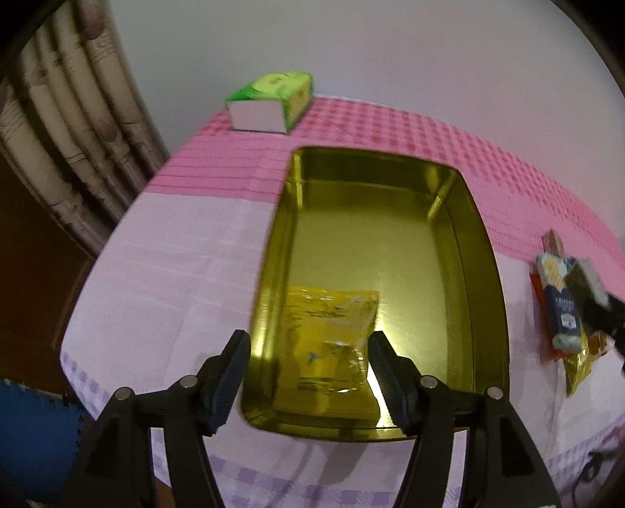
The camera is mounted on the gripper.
is pixel (393, 288) more distant from the lens than pixel (352, 448)
(Y/N)

Y.

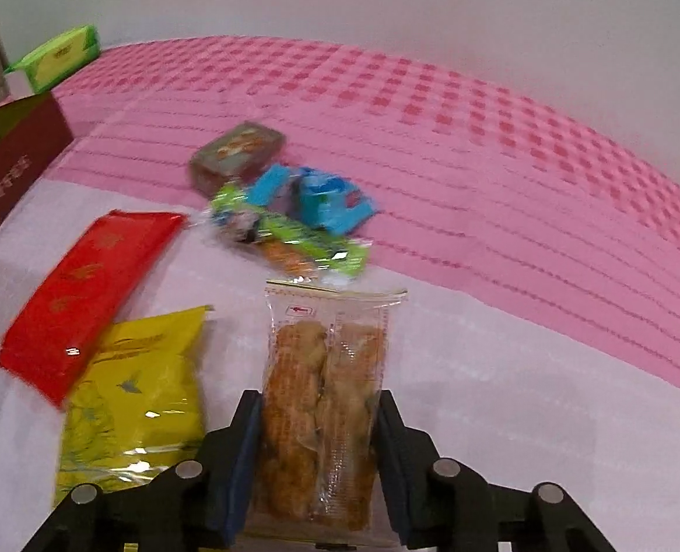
is pixel (438, 458) more distant from the lens than pixel (351, 151)
(Y/N)

N.

